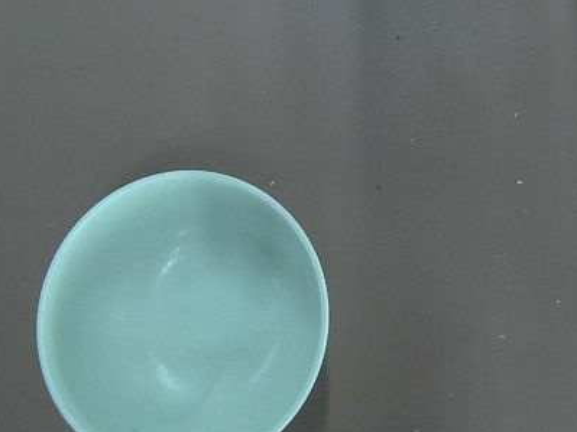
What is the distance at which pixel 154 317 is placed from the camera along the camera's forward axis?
0.361m

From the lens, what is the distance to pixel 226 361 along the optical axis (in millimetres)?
355

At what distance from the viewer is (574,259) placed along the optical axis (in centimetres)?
33.7

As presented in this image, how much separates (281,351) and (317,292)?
0.174ft

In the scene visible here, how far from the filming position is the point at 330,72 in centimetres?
37.3

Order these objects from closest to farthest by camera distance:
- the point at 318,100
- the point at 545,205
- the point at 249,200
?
the point at 249,200, the point at 545,205, the point at 318,100

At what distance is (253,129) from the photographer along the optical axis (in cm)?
37.6

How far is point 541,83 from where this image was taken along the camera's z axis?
1.154ft

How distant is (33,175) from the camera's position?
0.394 meters

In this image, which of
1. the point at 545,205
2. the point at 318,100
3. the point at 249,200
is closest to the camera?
the point at 249,200

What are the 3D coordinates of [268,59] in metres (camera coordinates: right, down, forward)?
(-0.012, -0.089, 0.381)

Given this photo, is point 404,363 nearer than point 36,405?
Yes

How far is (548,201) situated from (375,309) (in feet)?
0.354

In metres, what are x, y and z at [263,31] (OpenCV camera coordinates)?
(-0.014, -0.107, 0.384)

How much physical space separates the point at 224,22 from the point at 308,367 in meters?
0.205

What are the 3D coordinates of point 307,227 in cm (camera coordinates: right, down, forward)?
(1.0, 0.6, 36.3)

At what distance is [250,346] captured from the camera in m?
0.354

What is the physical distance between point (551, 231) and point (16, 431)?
302mm

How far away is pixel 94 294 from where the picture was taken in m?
0.346

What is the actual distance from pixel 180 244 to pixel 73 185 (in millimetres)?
78

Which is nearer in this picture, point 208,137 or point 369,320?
point 369,320

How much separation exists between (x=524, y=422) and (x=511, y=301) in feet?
0.196
